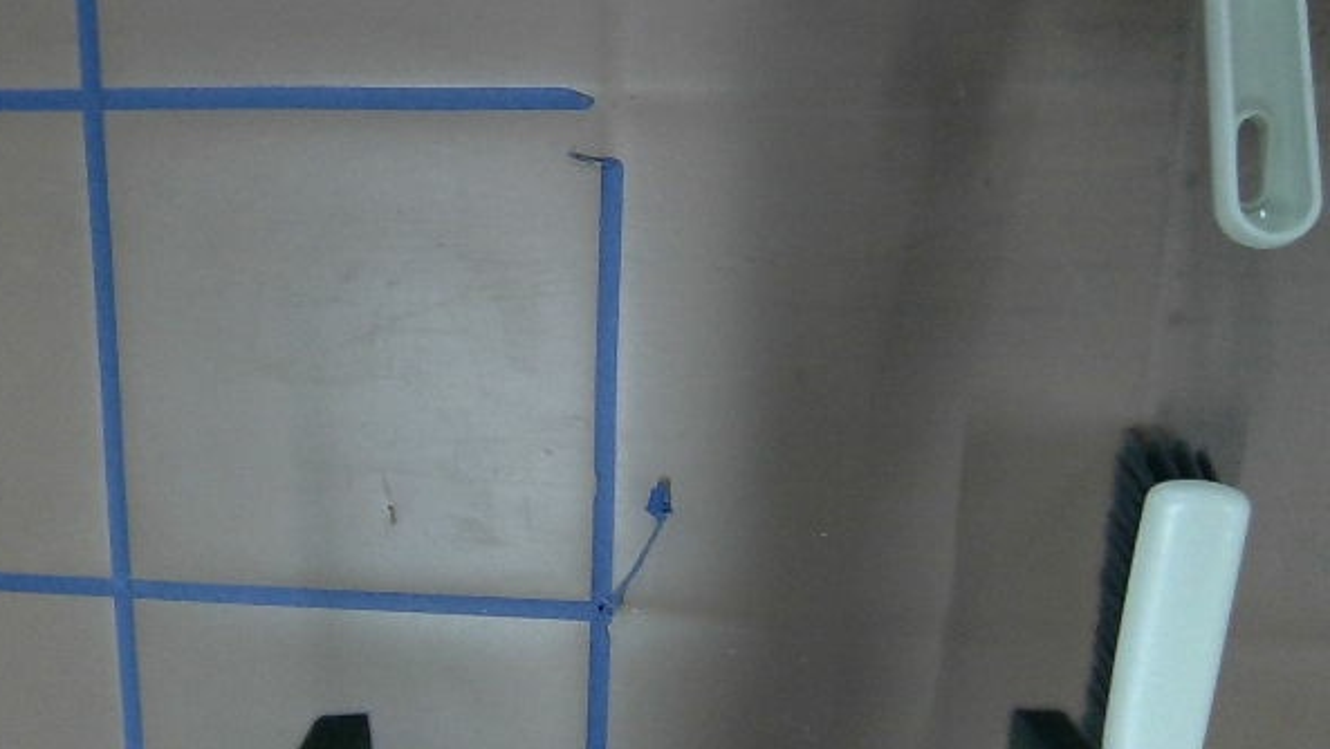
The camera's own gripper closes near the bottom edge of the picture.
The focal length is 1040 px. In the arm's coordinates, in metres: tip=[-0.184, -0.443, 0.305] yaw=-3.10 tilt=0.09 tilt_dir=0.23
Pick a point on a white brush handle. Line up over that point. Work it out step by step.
White brush handle: at (1192, 519)
Spot straight below the gripper: (714, 396)
Error right in the picture ≈ 0.184 m
Error up in the picture ≈ -0.040 m
Picture right, in the arm's axes = (cos(yaw), sin(yaw)) = (cos(-3.10), sin(-3.10)) = (-0.999, -0.042)
Picture up, in the arm's axes = (-sin(yaw), cos(yaw)) = (0.042, -0.999)
Move = error right × picture right + error up × picture up = 0.184 × (-0.999, -0.042) + (-0.040) × (0.042, -0.999) = (-0.185, 0.032) m
New position = tip + move = (-0.184, -0.443) + (-0.185, 0.032) = (-0.369, -0.411) m
Length of the move = √((-0.185)² + 0.032²) = 0.188 m
Lined up already (within 0.02 m)? 0.188 ≥ 0.02, so no
